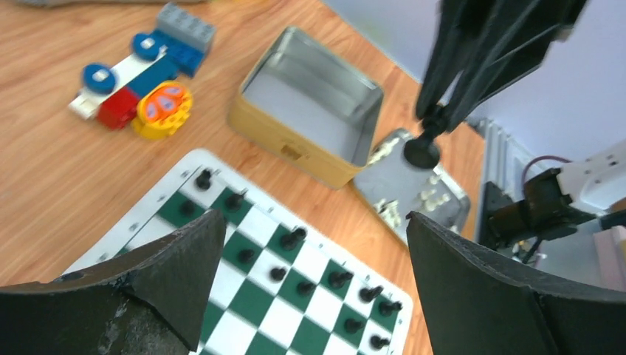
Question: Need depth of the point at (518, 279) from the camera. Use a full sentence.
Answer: The point at (518, 279) is at a depth of 7.6 centimeters.

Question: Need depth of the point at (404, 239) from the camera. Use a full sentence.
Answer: The point at (404, 239) is at a depth of 45.0 centimeters.

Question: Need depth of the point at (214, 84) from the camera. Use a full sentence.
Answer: The point at (214, 84) is at a depth of 42.1 centimeters.

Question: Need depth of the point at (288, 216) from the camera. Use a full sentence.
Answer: The point at (288, 216) is at a depth of 38.4 centimeters.

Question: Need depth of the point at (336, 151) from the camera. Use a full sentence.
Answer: The point at (336, 151) is at a depth of 47.0 centimeters.

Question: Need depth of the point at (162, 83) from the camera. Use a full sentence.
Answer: The point at (162, 83) is at a depth of 34.0 centimeters.

